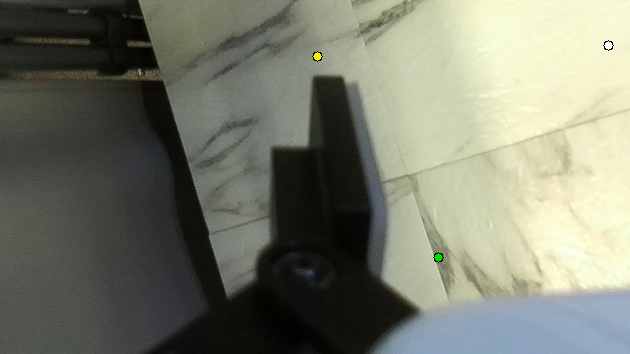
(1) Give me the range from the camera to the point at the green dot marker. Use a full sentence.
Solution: The depth of the point at the green dot marker is 0.535 meters.
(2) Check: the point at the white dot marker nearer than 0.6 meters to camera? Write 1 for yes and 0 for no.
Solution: 1
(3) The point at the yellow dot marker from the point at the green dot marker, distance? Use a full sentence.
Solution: The point at the yellow dot marker and the point at the green dot marker are 0.153 meters apart.
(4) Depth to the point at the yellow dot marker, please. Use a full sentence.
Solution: Relative to the camera, the point at the yellow dot marker sits at a depth of 0.549 meters.
